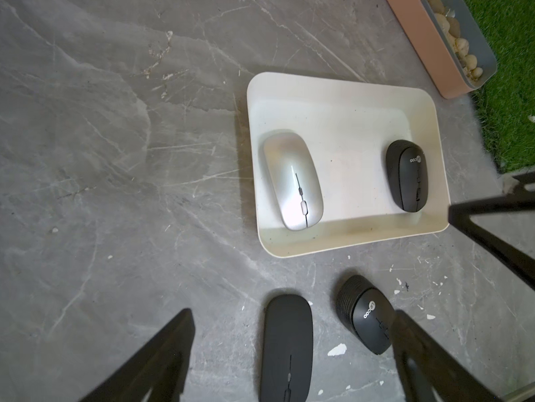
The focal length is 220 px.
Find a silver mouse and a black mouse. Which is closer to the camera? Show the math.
Silver mouse: at (288, 158), depth ≈ 26.0 cm
Black mouse: at (406, 168), depth ≈ 31.2 cm
Comparison: 26.0 < 31.2
Closer to the camera: silver mouse
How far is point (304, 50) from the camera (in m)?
0.314
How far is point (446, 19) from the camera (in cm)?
37.0
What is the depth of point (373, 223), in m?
0.313
